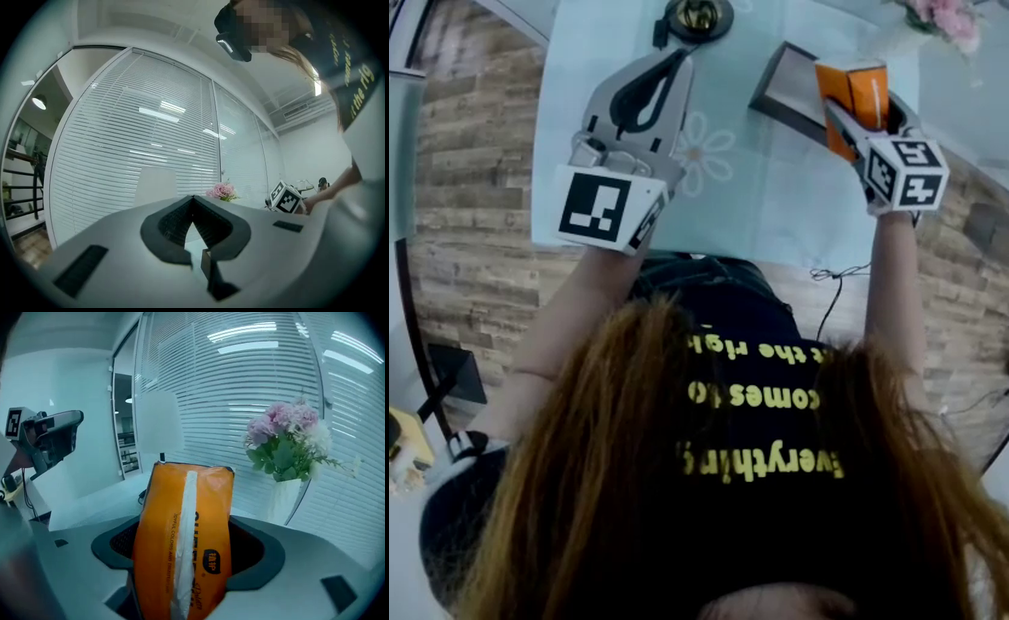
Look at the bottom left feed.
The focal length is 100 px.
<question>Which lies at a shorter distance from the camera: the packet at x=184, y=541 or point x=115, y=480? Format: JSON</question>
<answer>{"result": "packet at x=184, y=541"}</answer>
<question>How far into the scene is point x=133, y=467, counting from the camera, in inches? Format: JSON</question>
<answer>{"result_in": 90.4}</answer>
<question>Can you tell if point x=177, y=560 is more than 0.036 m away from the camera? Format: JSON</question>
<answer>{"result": true}</answer>
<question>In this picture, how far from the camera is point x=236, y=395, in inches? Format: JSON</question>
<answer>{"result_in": 12.9}</answer>
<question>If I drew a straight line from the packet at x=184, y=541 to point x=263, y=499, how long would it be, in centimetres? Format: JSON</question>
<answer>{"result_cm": 42.9}</answer>
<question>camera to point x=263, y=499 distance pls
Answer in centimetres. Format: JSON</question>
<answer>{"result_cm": 36.4}</answer>
